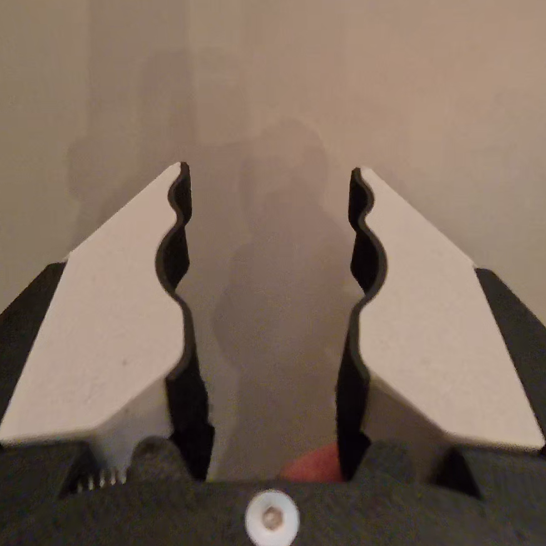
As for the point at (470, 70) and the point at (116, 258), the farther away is the point at (470, 70).
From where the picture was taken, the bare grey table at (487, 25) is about 19.0 cm away.
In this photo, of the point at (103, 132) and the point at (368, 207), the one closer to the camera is the point at (368, 207).
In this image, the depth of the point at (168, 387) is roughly 7.2 cm.
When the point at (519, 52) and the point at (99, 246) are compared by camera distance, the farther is the point at (519, 52).
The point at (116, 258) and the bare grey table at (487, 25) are 19.6 cm apart.
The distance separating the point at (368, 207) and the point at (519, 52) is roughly 13.9 cm.
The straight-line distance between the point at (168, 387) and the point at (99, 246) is 3.9 cm.
